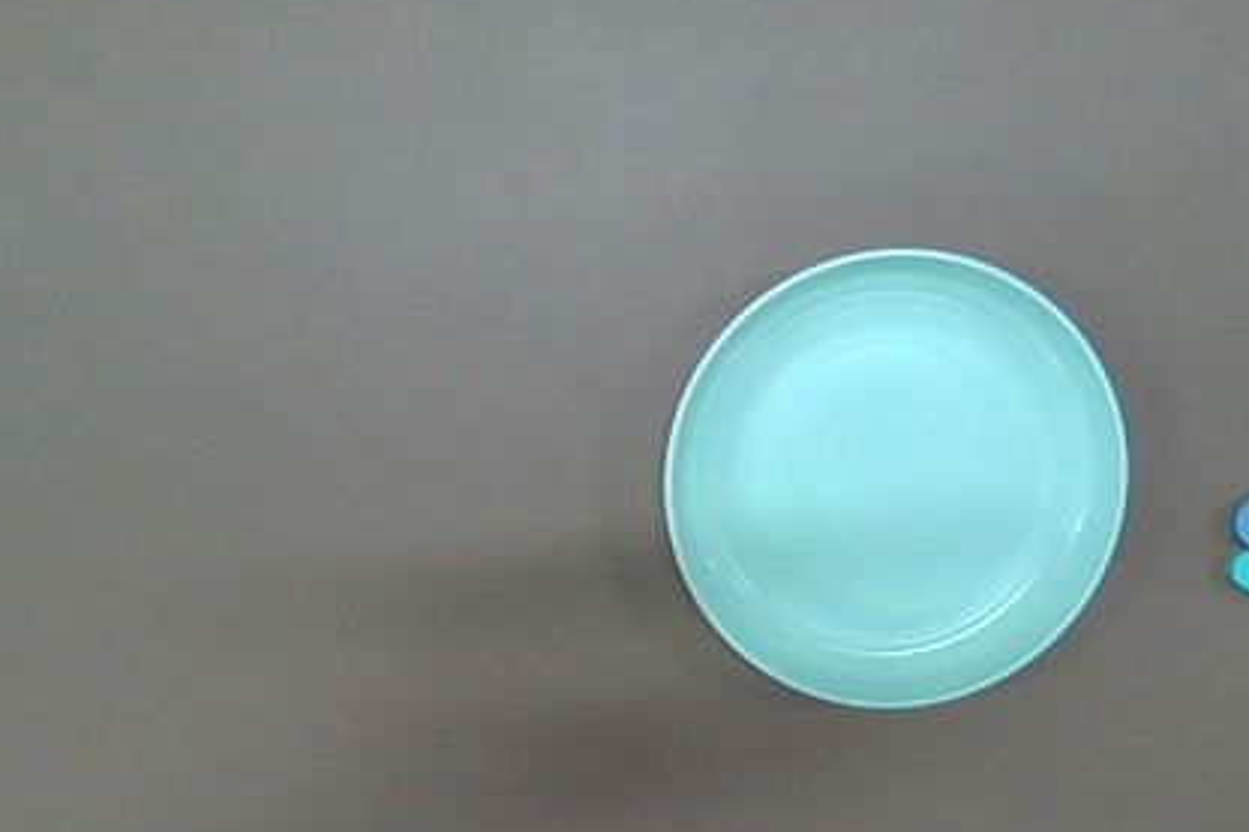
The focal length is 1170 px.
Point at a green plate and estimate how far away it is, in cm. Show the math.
Position in the image: (896, 455)
Edge pixels: (731, 644), (1062, 312)
Size in the image = sqrt((1062 - 731)^2 + (644 - 312)^2) = 469 px
Actual size ≈ 19.7 cm
Depth = focal length * actual size / size in the image = 1170 * 19.7 / 469 = 49.1 cm
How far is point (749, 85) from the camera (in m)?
0.485
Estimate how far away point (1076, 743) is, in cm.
54.6
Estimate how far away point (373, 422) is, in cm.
51.1
